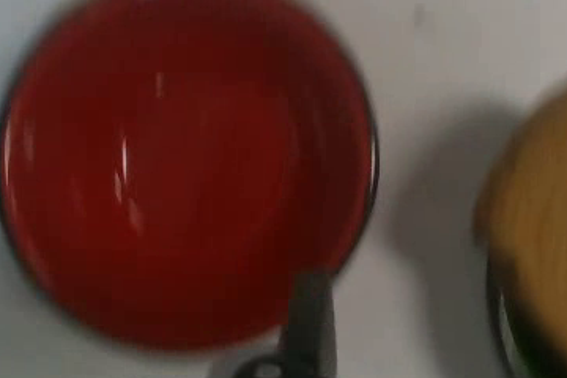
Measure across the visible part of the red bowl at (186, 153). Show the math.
Actual size: about 16.4 cm
Edges: (49, 294), (319, 24)
Size in the image = sqrt((319 - 49)^2 + (294 - 24)^2) = 382 px
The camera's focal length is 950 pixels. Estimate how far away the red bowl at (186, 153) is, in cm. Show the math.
Depth = focal length * actual size / size in the image = 950 * 16.4 / 382 = 40.8 cm
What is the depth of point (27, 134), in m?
0.41
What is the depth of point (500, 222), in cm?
40.1
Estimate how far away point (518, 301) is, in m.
0.40
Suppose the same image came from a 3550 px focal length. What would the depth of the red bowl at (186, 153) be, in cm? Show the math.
Depth = focal length * actual size / size in the image = 3550 * 16.4 / 382 = 152.4 cm
